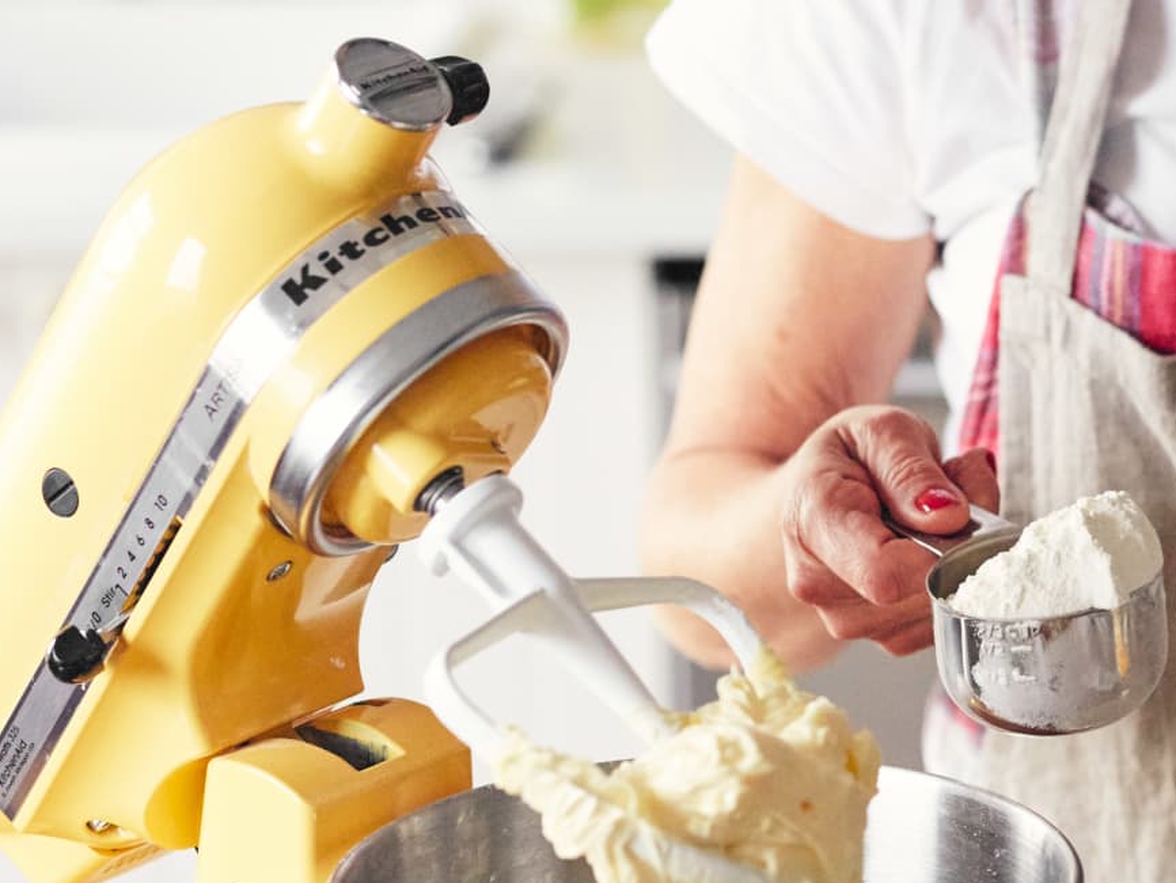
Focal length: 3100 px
viewer distance to the surface at [145, 652] (inches): 35.5
camera range to the metal measuring cup at [1038, 647] (inches): 41.0
foreground pick, the surface at [505, 829] vs the surface at [1137, 659]: surface at [505, 829]
the surface at [1069, 242] z-depth (inches): 47.2
3D dist the metal measuring cup at [1038, 647] to the surface at [1069, 242] (inches): 8.8
direct distance the surface at [145, 652]–the surface at [505, 829] (inches): 4.6
